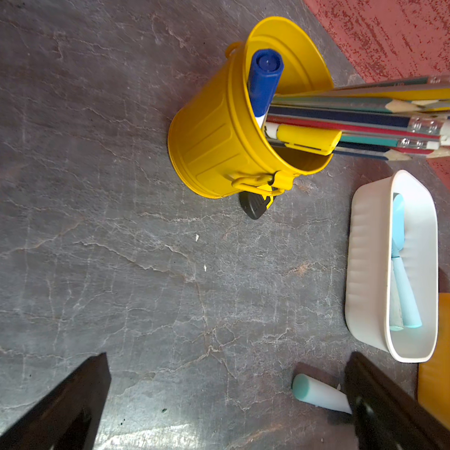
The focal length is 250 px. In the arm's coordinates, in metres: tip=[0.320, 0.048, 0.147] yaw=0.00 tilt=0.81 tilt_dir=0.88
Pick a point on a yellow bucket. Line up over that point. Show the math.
Yellow bucket: at (224, 158)
Where the gripper would land: (132, 307)
Gap right in the image ~ 0.040 m
Gap up in the image ~ 0.103 m
Image right, in the arm's axes = (cos(yaw), sin(yaw)) = (cos(0.00), sin(0.00)) = (1.000, 0.000)
Image up, in the arm's axes = (-sin(yaw), cos(yaw)) = (0.000, 1.000)
Move = gap right * image right + gap up * image up = 0.040 * (1.000, 0.000) + 0.103 * (0.000, 1.000) = (0.040, 0.103) m
Goal = tip + move = (0.320, 0.048) + (0.040, 0.103) = (0.360, 0.151) m
Length of the move = sqrt(0.040**2 + 0.103**2) = 0.110 m
Lined up to begin with (within 0.02 m)? 0.110 >= 0.02, so no
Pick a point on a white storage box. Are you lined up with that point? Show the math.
White storage box: at (408, 344)
Where the gripper would land: (132, 307)
Gap right in the image ~ 0.394 m
Gap up in the image ~ -0.085 m
Image right, in the arm's axes = (cos(yaw), sin(yaw)) = (cos(0.00), sin(0.00)) = (1.000, 0.000)
Image up, in the arm's axes = (-sin(yaw), cos(yaw)) = (0.000, 1.000)
Move = gap right * image right + gap up * image up = 0.394 * (1.000, 0.000) + (-0.085) * (0.000, 1.000) = (0.394, -0.085) m
Goal = tip + move = (0.320, 0.048) + (0.394, -0.085) = (0.714, -0.037) m
Length of the move = sqrt(0.394**2 + (-0.085)**2) = 0.403 m
Lined up (within 0.02 m)? 0.403 >= 0.02, so no
